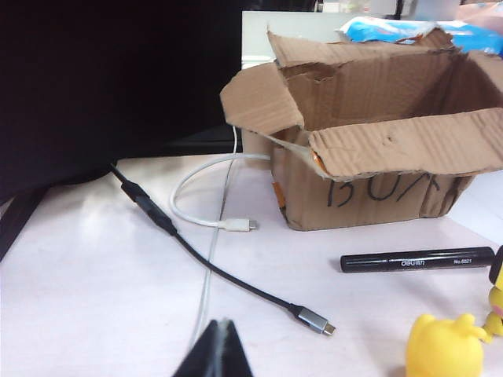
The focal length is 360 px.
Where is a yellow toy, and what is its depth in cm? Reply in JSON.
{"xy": [444, 349], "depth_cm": 20.7}
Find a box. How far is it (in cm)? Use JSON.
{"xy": [381, 129], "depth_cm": 27.0}
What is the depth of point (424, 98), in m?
0.40
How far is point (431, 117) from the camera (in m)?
0.28
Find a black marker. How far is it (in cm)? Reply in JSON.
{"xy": [468, 257], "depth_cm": 31.9}
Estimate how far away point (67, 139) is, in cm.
33.1
